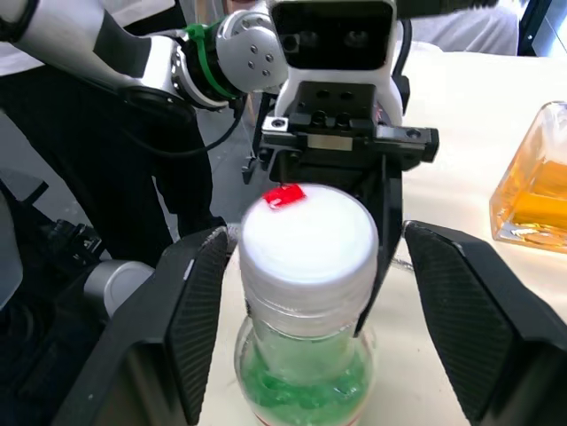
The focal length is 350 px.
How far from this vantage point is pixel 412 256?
4.08 inches

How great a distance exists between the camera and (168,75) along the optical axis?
0.296 meters

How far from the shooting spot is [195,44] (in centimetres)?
26.9

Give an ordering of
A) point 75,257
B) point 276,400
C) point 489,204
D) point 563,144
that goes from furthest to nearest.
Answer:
point 75,257 > point 489,204 > point 563,144 > point 276,400

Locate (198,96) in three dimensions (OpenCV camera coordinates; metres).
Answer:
(-0.073, -0.095, 0.296)

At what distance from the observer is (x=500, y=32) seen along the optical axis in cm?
85.5

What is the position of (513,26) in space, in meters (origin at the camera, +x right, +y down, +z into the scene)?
(0.570, -0.448, 0.848)

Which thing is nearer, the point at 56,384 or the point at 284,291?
the point at 284,291

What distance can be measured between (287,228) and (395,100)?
0.100 metres

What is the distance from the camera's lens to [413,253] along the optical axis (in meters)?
0.102

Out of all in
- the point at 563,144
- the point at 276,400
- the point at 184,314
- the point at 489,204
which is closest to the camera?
the point at 184,314

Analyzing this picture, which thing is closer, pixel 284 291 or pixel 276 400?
pixel 284 291

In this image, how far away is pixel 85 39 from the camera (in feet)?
0.861

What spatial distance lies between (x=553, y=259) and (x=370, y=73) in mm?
275

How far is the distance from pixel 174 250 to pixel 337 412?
8.8 cm

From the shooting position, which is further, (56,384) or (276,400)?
(56,384)

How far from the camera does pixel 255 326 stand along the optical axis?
102 millimetres

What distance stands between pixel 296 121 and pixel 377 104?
1.48 inches

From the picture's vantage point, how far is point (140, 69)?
11.61 inches

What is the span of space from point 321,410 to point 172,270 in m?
0.084

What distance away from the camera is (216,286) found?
89 millimetres

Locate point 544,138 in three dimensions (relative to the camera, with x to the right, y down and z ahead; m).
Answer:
(0.204, -0.054, 0.267)
